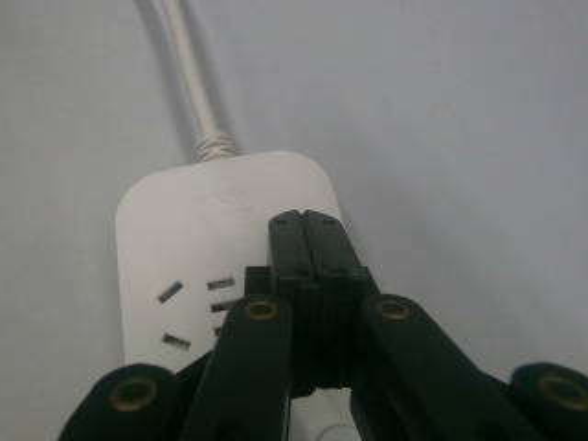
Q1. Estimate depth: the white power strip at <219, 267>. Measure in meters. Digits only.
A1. 0.111

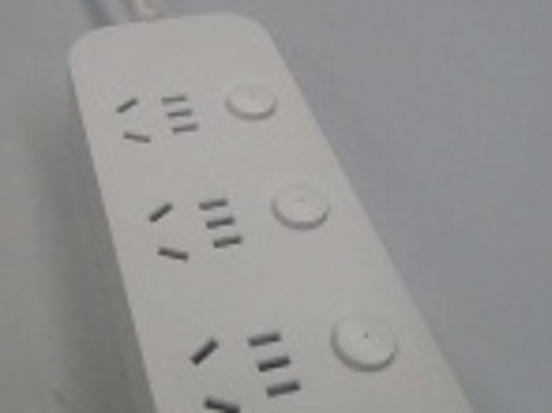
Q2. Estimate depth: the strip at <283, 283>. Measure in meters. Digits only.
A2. 0.204

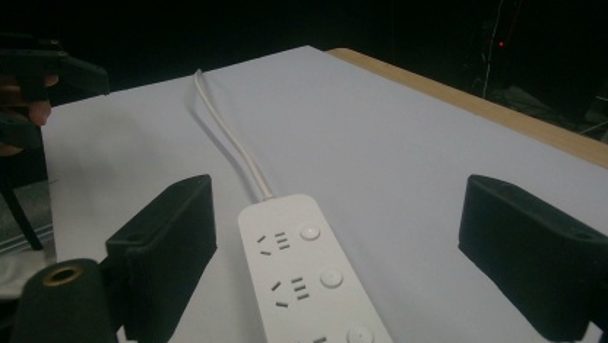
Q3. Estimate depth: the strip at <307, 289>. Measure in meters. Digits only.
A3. 0.205

